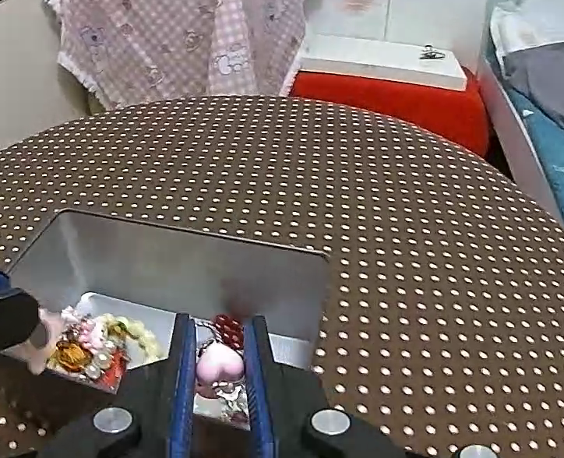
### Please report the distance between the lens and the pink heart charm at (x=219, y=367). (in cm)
12 cm

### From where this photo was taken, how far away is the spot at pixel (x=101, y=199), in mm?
350 mm

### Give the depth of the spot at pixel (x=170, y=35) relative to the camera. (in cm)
105 cm

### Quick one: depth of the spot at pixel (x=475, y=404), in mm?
229 mm

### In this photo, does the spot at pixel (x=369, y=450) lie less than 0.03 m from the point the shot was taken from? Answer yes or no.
no

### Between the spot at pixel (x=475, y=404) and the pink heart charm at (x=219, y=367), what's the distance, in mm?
170 mm

